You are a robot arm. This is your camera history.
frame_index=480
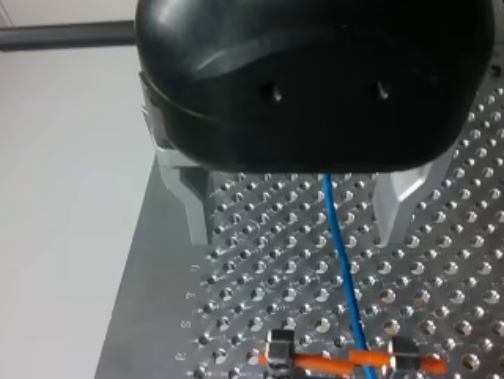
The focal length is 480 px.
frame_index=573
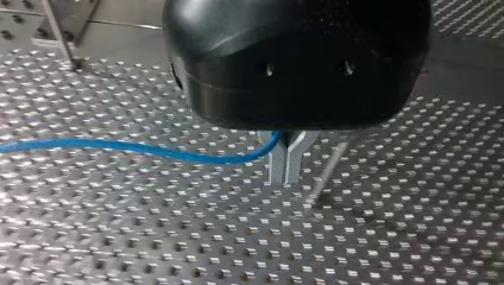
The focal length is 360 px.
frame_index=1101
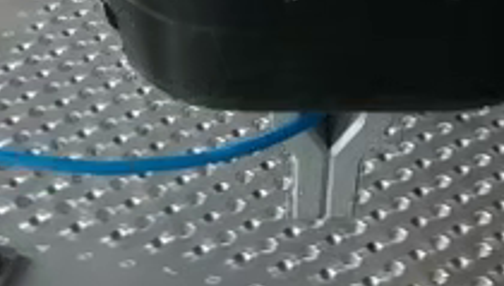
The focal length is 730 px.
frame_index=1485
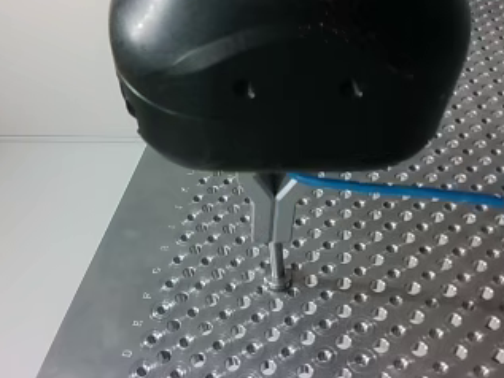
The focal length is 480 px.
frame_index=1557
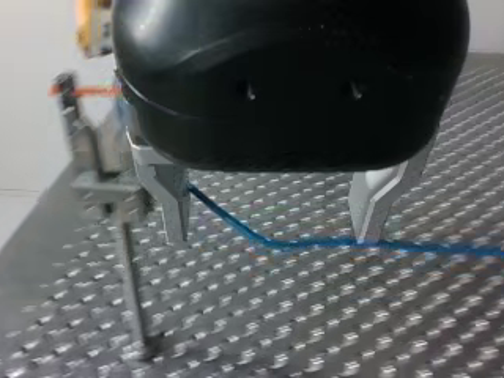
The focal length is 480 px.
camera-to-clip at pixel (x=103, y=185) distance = 20.5cm
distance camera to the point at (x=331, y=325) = 30.4cm
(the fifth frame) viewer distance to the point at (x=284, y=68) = 7.8cm
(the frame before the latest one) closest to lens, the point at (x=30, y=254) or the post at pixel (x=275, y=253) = the post at pixel (x=275, y=253)
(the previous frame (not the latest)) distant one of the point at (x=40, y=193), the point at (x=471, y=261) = the point at (x=40, y=193)
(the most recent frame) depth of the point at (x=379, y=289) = 32.6cm
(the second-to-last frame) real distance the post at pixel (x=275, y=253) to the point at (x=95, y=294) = 12.3cm
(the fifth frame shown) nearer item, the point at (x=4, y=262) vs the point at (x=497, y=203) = the point at (x=4, y=262)
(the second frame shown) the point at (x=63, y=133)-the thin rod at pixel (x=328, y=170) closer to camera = the thin rod at pixel (x=328, y=170)
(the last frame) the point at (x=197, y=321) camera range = 30.1cm
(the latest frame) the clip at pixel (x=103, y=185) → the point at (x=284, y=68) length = 14.5cm
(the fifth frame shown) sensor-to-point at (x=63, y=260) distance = 34.4cm
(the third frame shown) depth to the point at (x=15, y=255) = 33.1cm
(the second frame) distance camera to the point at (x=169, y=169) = 35.2cm
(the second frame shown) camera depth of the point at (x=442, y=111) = 43.2cm
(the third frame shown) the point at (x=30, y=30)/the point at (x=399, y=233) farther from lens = the point at (x=30, y=30)
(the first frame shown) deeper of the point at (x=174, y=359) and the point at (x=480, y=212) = the point at (x=480, y=212)
